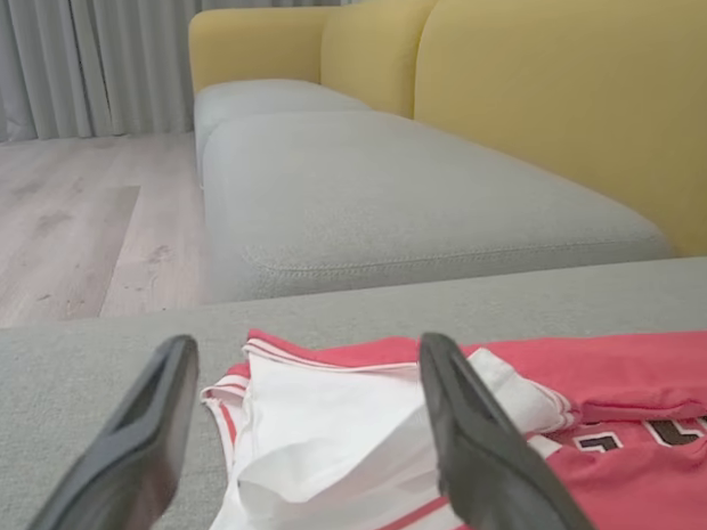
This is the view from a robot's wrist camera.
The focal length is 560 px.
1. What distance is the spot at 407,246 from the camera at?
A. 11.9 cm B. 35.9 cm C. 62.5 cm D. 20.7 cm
C. 62.5 cm
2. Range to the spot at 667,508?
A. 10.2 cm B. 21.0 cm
B. 21.0 cm
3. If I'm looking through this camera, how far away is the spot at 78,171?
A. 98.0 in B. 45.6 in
A. 98.0 in
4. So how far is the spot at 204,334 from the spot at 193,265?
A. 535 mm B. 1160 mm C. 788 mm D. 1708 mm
B. 1160 mm
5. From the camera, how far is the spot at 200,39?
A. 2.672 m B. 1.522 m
A. 2.672 m
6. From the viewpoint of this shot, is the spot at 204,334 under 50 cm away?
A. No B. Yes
B. Yes
